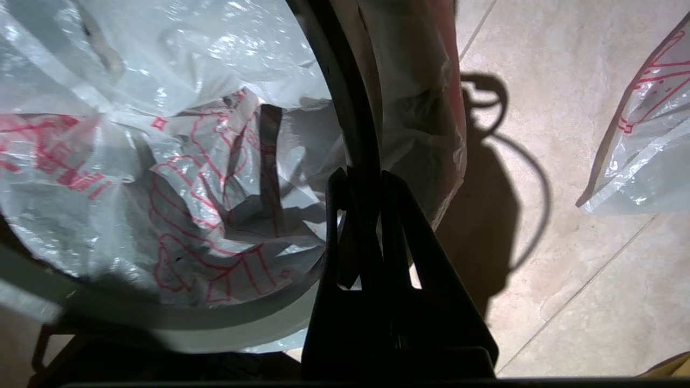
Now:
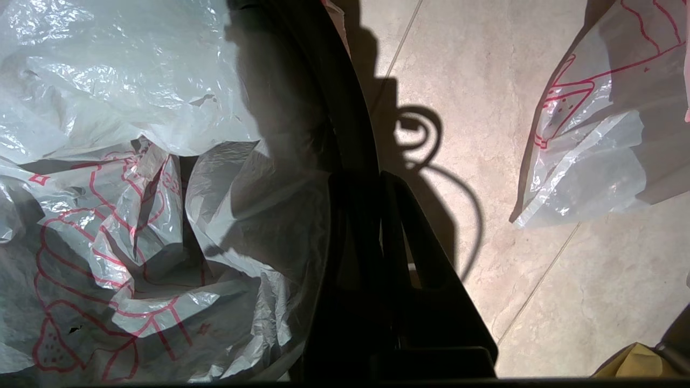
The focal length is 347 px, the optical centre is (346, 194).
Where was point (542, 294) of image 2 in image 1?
[600, 284]
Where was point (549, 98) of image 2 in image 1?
[644, 79]
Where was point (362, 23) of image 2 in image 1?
out of view
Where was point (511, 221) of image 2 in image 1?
[577, 205]
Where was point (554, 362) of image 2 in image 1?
[602, 354]
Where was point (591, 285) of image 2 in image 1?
[657, 282]
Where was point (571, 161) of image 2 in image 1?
[658, 149]
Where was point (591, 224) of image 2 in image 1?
[668, 219]
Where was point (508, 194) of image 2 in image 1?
[578, 178]
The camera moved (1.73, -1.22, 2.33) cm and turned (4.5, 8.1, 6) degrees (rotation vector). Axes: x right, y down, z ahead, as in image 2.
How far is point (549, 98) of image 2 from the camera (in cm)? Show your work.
Same point in image 1: (644, 79)
Lens distortion: small
With the camera's turn undone = (644, 79) rotated by (-4.5, -8.1, -6) degrees = (552, 94)
Shift in y = 94 − 98 = -4 px, too small to triangulate
Estimated depth ≈ 38.3 cm
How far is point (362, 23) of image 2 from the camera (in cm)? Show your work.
Same point in image 1: out of view, so can't triangulate
Estimated depth ≈ 37.1 cm
